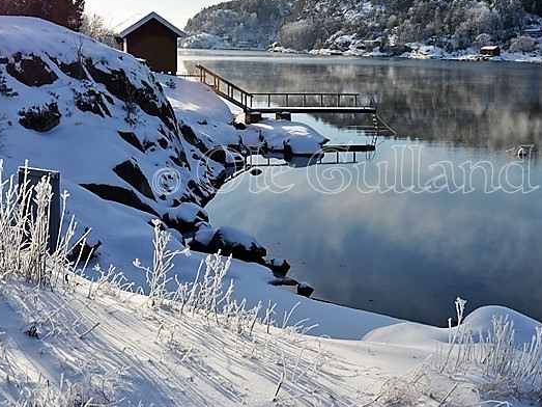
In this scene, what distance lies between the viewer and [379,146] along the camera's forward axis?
30.1 meters

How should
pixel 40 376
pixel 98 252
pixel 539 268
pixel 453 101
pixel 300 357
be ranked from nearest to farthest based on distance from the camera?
pixel 40 376
pixel 300 357
pixel 98 252
pixel 539 268
pixel 453 101

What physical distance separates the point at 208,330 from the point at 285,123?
29338 mm

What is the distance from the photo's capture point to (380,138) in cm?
3222

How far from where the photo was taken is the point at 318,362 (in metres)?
4.13

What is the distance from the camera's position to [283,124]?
108 feet

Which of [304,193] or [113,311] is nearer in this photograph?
[113,311]

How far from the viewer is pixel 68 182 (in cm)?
1202

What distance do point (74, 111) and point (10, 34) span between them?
96.8 inches

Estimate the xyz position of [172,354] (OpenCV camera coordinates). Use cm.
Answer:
(-59, 92, 381)

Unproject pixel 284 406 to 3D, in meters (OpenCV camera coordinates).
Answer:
(0.08, 1.11, 3.34)

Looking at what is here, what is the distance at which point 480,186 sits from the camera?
21154mm

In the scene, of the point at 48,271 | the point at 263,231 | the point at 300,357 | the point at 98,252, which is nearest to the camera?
the point at 300,357

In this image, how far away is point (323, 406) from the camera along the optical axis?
3.45 meters

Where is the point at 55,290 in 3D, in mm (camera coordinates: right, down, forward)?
(-1573, 634, 4671)

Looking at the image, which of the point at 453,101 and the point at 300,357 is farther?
the point at 453,101

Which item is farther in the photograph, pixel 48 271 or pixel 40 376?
pixel 48 271

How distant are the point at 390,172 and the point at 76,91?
1292cm

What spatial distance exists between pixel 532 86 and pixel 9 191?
57548 millimetres

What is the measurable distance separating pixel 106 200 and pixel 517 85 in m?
53.0

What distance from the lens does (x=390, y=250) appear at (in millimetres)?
14901

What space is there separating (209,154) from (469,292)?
14.5 m

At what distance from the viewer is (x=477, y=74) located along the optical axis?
70722 mm
